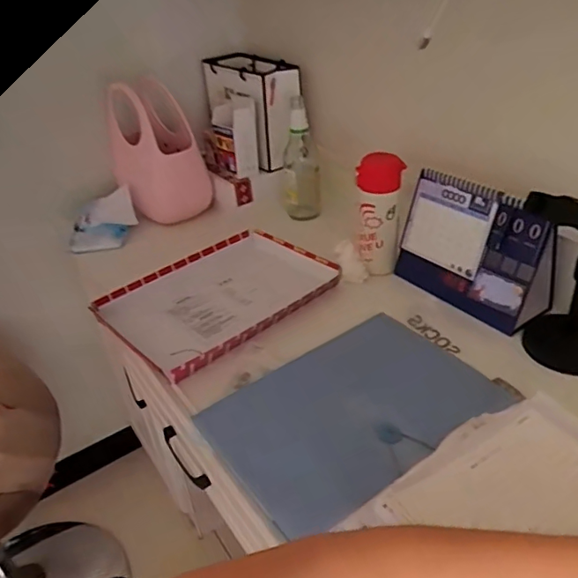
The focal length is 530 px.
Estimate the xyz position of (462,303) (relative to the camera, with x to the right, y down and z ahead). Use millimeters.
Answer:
(251, 21, 766)

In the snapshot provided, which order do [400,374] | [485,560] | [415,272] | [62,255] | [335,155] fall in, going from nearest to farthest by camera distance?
[485,560] → [400,374] → [415,272] → [335,155] → [62,255]

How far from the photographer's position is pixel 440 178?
0.780 m

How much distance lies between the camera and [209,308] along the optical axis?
839mm

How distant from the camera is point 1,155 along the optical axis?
1024 millimetres

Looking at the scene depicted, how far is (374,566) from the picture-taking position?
0.312 meters

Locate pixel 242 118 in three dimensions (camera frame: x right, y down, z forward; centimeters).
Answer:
(-8.7, -31.9, 98.8)

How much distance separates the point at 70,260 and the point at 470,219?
77.4 cm

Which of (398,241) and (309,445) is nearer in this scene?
(309,445)

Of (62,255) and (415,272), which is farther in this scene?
(62,255)

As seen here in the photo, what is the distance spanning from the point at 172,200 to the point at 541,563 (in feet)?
3.256

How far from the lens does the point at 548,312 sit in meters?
0.763

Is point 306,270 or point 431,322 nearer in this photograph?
point 431,322

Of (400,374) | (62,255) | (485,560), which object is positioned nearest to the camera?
(485,560)

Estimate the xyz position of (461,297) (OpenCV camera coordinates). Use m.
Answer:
(0.249, 0.012, 0.761)

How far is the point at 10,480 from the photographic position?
863 millimetres

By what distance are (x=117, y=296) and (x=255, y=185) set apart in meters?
0.369

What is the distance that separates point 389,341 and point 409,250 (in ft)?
0.574

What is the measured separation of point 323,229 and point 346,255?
0.191 m

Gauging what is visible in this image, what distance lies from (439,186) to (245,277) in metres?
0.340

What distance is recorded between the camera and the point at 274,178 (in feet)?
3.462

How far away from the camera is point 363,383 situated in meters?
0.715

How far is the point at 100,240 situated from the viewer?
3.397 ft
